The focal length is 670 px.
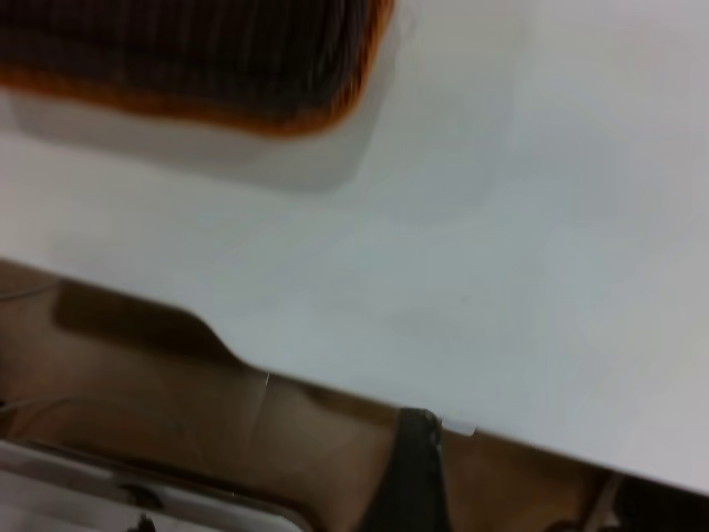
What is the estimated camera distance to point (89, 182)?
17.62 inches

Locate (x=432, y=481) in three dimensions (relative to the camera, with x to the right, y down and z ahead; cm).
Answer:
(1.2, 3.1, 9.9)

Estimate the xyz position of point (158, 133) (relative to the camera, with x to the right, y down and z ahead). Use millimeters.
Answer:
(-126, -93, 452)

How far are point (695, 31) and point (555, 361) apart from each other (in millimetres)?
245

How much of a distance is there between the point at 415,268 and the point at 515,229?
0.070 m

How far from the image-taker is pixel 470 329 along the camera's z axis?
0.430 metres

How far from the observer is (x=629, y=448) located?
1.373ft

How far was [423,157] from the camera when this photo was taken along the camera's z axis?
0.448 meters

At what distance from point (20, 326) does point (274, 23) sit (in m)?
0.966

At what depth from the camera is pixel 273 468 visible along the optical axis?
117.0 centimetres

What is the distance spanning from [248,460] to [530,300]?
0.852m

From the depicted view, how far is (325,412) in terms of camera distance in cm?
117.4

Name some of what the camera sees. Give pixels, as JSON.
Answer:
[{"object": "black basket", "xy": [166, 44]}]

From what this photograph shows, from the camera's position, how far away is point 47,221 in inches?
17.48

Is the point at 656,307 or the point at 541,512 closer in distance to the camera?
the point at 656,307

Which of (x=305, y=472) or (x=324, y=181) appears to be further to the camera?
(x=305, y=472)

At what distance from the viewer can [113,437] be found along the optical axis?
1186 mm
